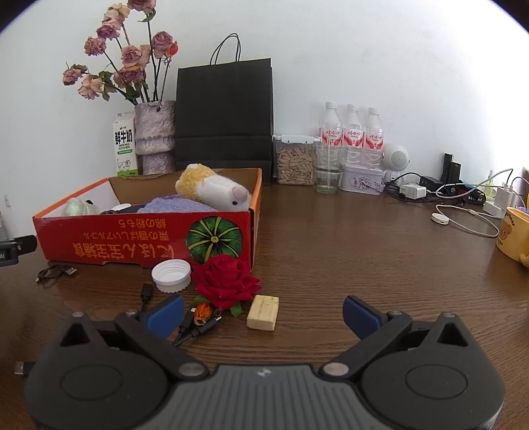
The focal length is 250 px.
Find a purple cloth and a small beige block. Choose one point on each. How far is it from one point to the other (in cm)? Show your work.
Purple cloth: at (171, 203), depth ≈ 31.0 cm
Small beige block: at (263, 311), depth ≈ 19.4 cm
Offset across the image ≈ 16.2 cm
Depth offset = 31.0 − 19.4 = 11.6 cm
Straight-line distance = √(offset across the image² + depth offset²) = √(16.2² + 11.6²) = 19.9 cm
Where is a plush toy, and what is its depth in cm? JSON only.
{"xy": [199, 184], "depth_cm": 34.0}
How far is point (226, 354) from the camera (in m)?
0.169
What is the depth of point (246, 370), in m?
0.055
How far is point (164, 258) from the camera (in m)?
0.256
